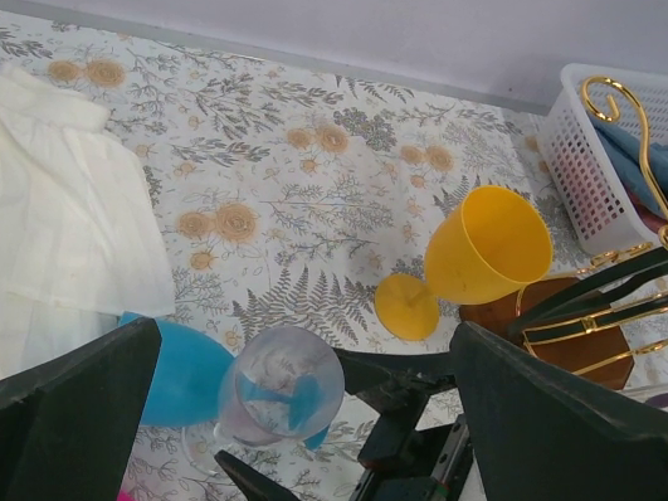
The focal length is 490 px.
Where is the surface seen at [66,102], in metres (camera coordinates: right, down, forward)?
(-0.240, -0.132, 0.428)

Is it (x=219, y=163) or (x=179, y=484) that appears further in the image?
(x=219, y=163)

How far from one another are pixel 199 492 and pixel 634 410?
14.37 inches

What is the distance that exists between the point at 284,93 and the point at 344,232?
0.636 feet

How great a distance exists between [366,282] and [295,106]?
0.235 metres

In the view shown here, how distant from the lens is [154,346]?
0.144 metres

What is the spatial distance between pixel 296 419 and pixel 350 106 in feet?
1.575

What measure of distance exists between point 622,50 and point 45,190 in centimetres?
75.0

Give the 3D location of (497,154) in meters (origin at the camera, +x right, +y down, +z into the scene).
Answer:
(0.222, -0.131, 0.680)

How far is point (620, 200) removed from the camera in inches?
21.82

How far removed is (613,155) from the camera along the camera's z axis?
0.626 metres

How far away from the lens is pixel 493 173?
661 mm

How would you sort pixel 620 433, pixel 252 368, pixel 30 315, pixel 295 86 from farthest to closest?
pixel 295 86 > pixel 30 315 > pixel 252 368 > pixel 620 433

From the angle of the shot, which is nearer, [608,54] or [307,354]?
[307,354]

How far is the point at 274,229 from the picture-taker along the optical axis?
503mm

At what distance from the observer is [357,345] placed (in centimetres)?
47.6

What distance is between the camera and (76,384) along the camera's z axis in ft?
0.313

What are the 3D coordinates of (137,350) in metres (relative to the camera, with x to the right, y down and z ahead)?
(-0.053, 0.027, 0.129)

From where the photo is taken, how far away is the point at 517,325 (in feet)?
1.379

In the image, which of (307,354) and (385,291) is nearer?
(307,354)

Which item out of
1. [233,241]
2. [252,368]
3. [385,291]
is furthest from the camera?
[385,291]

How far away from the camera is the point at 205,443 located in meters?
0.387

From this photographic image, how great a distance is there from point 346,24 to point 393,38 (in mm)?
67
